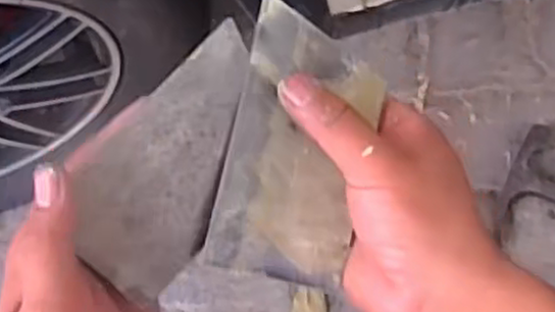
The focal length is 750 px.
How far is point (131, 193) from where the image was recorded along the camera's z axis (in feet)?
1.177

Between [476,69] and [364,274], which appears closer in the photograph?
[364,274]

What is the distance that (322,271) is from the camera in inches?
15.24

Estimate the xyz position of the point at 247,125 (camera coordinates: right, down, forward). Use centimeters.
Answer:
(-1.5, -1.5, 37.7)

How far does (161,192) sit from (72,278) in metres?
0.063

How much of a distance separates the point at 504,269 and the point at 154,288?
0.551ft

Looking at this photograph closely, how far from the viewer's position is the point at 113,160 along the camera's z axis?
0.354m

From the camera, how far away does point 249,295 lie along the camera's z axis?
2.982ft

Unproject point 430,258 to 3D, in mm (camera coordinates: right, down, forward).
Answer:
(69, 47, 341)

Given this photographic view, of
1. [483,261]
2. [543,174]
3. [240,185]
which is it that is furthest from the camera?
[543,174]

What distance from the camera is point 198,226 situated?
1.234 ft

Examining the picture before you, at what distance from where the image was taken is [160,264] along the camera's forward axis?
1.214 feet

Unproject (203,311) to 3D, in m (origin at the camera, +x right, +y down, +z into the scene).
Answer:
(-0.091, 0.191, 0.907)

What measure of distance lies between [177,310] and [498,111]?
1.518ft

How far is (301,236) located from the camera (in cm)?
38.5

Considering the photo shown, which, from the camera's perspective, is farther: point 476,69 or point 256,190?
point 476,69

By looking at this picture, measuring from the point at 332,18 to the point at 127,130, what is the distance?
355 millimetres

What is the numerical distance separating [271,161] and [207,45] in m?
0.066

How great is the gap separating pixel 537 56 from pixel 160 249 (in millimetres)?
705

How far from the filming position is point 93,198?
35.1 centimetres

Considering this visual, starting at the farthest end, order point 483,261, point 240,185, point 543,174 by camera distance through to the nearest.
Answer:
point 543,174, point 240,185, point 483,261

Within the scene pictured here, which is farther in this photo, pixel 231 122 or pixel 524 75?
pixel 524 75

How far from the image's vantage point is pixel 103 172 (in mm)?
352
